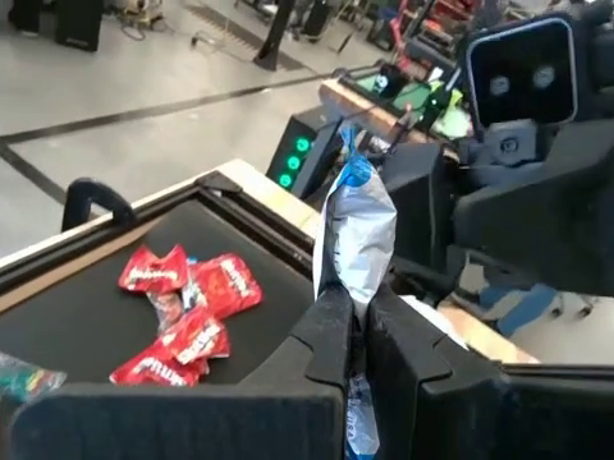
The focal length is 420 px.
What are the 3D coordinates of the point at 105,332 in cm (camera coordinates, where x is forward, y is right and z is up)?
(44.3, -21.4, -10.9)

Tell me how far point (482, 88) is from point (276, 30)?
4.440 meters

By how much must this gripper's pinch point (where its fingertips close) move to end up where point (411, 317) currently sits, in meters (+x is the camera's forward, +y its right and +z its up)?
(-0.026, 0.008, 0.002)

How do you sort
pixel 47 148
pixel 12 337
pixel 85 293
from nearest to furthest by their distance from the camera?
pixel 12 337 < pixel 85 293 < pixel 47 148

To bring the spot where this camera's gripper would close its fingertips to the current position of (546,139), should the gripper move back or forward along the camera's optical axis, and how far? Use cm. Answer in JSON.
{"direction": "forward", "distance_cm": 6.8}

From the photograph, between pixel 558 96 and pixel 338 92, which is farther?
pixel 338 92

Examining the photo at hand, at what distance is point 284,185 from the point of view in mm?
2350

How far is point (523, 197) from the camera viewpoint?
12.2 cm

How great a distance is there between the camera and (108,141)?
222.5cm

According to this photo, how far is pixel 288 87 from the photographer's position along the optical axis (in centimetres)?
414.3

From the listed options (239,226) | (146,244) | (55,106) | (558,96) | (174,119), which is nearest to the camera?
(558,96)

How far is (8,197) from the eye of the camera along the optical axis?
1.656 metres

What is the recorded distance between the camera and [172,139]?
250.9cm

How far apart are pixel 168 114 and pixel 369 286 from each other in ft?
9.464

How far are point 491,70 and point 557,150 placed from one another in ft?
0.214

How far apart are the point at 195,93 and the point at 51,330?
298.9cm

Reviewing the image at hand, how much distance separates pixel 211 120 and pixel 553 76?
2926 mm

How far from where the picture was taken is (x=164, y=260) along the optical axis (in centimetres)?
53.1

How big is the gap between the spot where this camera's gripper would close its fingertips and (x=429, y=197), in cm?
7.3

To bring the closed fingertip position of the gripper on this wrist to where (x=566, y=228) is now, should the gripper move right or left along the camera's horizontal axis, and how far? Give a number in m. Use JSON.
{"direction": "right", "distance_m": 0.070}

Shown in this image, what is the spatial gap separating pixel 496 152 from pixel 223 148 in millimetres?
2611

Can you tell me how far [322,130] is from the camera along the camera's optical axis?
1713 millimetres

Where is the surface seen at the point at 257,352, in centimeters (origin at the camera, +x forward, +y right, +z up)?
(49.9, -5.9, -14.7)

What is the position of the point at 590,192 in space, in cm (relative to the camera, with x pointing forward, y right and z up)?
(13.4, 9.4, 1.3)

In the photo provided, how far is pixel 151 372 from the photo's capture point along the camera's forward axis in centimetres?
41.1

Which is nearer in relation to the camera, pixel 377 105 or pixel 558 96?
pixel 558 96

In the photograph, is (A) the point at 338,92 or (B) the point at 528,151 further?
(A) the point at 338,92
